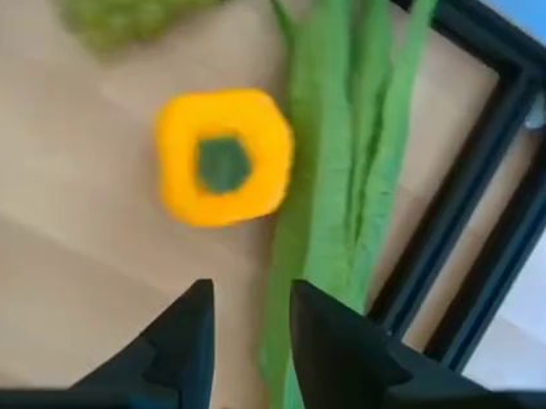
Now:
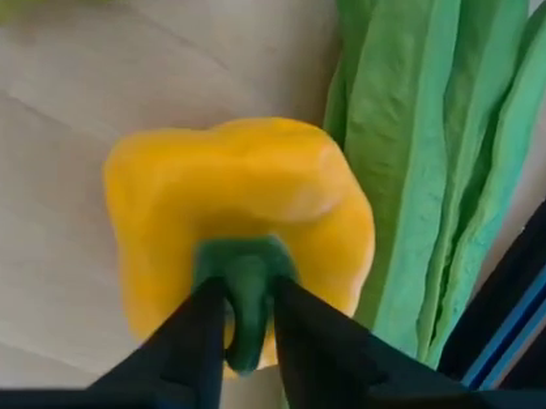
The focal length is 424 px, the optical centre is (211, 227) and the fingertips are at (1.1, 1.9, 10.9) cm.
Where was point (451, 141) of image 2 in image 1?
[353, 110]
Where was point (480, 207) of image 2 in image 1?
[378, 151]
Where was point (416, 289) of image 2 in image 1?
[339, 197]
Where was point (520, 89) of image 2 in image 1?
[393, 81]
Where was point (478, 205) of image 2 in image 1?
[377, 151]
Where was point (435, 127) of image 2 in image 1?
[338, 99]
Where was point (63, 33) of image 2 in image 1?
[136, 63]
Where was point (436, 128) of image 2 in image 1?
[339, 100]
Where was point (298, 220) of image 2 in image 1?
[251, 130]
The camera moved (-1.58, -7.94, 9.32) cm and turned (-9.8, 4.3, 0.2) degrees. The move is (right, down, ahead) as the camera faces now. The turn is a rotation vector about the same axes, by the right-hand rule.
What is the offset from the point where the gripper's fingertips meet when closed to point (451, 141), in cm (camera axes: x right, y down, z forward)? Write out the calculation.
In image 1: (353, 110)
Lens distortion: small
Corrected for the turn = (353, 110) rotated by (9.8, -4.3, -0.2) degrees = (326, 31)
Parallax in x = 326 - 451 = -125 px
Pixels from centre = 326 - 211 = 115 px
Depth = (focal length · move right - pixels from centre · move ahead) / parallax = (424 · (-1.58) - 115 · 9.32) / (-125) = (-669.92 - 1071.8) / (-125) = -1741.72 / (-125) = 13.9 cm
Right of the camera ≈ 8.0 cm
Down from the camera ≈ -2.9 cm
From the fingertips = (right, down, depth) - fingertips = (8.0, -2.9, 13.9) - (1.1, 1.9, 10.9) = (6.9, -4.8, 3.0) cm
Between the fingers? no
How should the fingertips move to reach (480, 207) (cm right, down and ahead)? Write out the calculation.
In image 1: (378, 151)
Lens distortion: small
Corrected for the turn = (378, 151) rotated by (9.8, -4.3, -0.2) degrees = (349, 76)
Parallax in x = 349 - 480 = -131 px
Pixels from centre = 349 - 211 = 138 px
Depth = (focal length · move right - pixels from centre · move ahead) / parallax = (424 · (-1.58) - 138 · 9.32) / (-131) = (-669.92 - 1286.16) / (-131) = -1956.08 / (-131) = 14.9 cm
Right of the camera = (x - centre x) · depth / focal length = (480 - 211) · 14.9 / 424 = 9.5 cm
Down from the camera = (y - centre y) · depth / focal length = (207 - 227) · 14.9 / 424 = -0.7 cm
From the fingertips = (right, down, depth) - fingertips = (9.5, -0.7, 14.9) - (1.1, 1.9, 10.9) = (8.4, -2.6, 4.0) cm
Between the fingers? no
